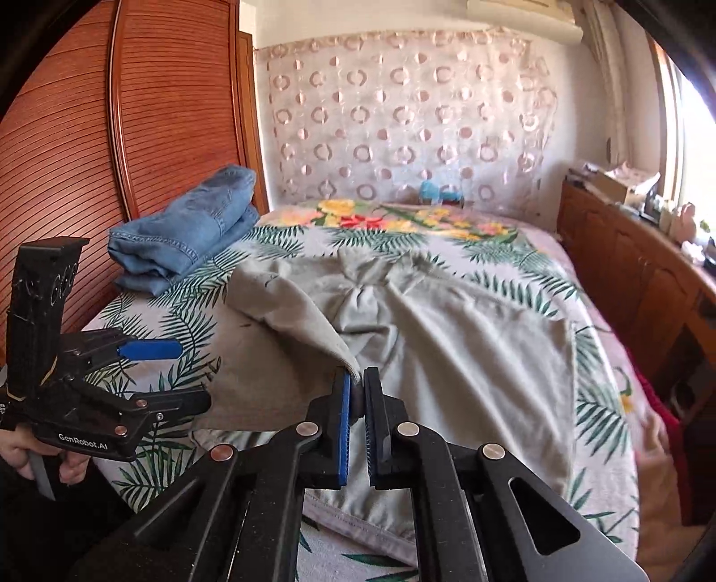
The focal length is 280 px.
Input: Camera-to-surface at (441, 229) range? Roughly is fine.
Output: 113cm.
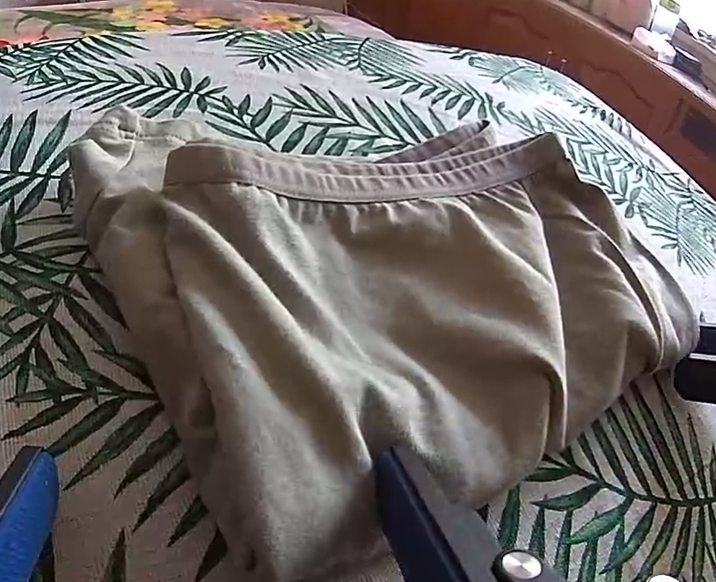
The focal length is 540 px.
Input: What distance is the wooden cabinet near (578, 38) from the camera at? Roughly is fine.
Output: 139cm.
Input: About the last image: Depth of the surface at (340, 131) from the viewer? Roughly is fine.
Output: 27cm.
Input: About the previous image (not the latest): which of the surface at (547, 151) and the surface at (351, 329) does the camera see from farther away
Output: The surface at (547, 151).
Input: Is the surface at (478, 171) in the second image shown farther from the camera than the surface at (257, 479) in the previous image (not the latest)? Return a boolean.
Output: True
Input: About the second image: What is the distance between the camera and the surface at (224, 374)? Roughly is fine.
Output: 11cm.
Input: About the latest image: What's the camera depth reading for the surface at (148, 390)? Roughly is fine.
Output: 14cm.
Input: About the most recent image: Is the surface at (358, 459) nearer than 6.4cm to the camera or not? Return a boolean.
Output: False
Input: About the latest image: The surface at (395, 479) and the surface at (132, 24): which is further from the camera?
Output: The surface at (132, 24).
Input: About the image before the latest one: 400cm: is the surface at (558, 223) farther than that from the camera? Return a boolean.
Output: False
